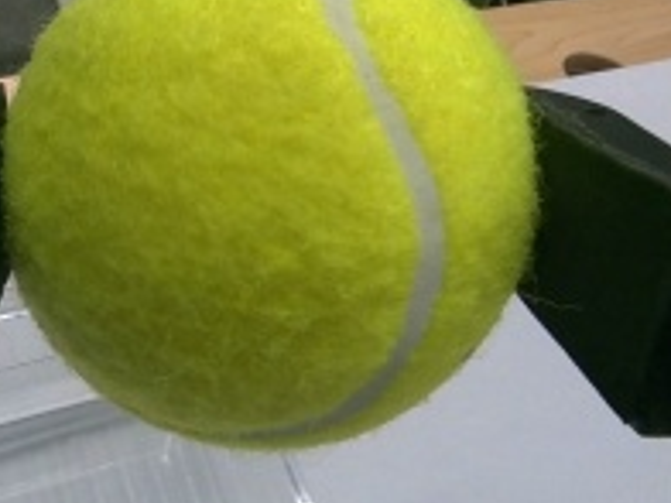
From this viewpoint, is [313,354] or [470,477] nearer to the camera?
[313,354]

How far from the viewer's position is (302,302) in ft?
0.264

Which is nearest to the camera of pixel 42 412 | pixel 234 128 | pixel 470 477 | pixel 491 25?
pixel 234 128

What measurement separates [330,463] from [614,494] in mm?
106

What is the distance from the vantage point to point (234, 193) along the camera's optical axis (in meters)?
0.077

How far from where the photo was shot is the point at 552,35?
21.60 inches

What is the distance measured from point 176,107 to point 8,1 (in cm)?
166.0

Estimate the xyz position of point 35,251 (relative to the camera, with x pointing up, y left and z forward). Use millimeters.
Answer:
(0, 37, 87)

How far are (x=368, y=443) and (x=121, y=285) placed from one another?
0.721 ft

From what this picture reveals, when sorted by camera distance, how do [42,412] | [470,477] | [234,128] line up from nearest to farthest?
[234,128] → [42,412] → [470,477]

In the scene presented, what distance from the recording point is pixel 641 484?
12.03 inches

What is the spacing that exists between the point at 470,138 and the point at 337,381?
0.031 metres

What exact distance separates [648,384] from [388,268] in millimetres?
33

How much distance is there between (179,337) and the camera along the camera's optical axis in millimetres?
83

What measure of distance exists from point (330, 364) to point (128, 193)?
0.096 ft

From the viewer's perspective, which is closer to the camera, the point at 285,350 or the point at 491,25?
the point at 285,350

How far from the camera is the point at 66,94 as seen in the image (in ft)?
0.268

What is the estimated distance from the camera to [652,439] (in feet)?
1.049

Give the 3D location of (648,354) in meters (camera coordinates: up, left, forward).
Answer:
(-0.011, -0.034, 0.089)

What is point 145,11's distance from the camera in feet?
0.260

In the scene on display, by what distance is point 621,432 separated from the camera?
31.8 cm

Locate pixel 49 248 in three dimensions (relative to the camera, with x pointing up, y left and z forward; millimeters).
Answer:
(0, 34, 85)

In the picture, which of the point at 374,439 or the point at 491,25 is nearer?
the point at 374,439
